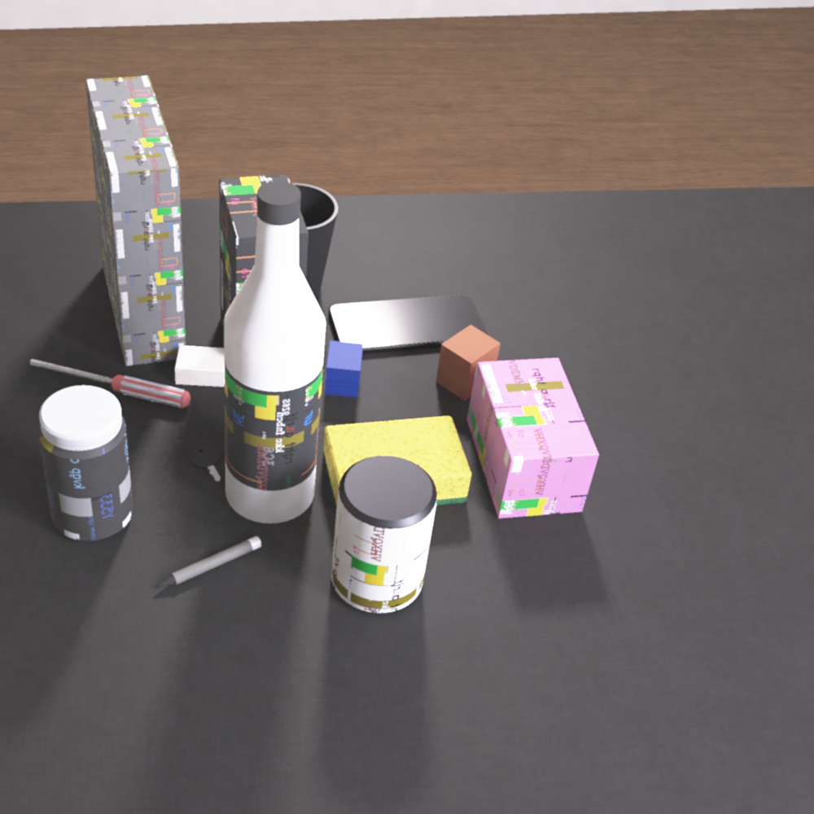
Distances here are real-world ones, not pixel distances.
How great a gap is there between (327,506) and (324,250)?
0.955ft

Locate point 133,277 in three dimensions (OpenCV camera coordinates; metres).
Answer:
(-0.242, -0.115, 1.056)

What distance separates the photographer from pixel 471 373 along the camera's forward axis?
1114 mm

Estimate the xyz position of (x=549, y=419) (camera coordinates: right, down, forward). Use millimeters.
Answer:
(121, 11, 1020)

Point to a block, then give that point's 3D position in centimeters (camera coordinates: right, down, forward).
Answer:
(200, 366), at (-19.0, -3.7, 110.3)

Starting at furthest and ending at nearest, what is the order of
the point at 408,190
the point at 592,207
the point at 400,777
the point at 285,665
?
the point at 408,190
the point at 592,207
the point at 285,665
the point at 400,777

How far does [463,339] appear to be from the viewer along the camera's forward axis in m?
1.13

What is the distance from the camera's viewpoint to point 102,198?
3.573 feet

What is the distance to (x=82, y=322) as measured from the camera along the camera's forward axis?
1.16 metres

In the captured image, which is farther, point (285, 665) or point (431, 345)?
point (431, 345)

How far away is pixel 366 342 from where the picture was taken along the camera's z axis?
1170 millimetres

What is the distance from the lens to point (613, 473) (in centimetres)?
108.3

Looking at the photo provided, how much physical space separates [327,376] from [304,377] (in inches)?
8.13

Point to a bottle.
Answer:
(273,371)

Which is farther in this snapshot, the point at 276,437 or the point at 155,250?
the point at 155,250

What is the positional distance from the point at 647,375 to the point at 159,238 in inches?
19.37

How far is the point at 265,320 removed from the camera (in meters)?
0.86

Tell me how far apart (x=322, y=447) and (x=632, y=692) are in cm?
34.6

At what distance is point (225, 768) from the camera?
833mm
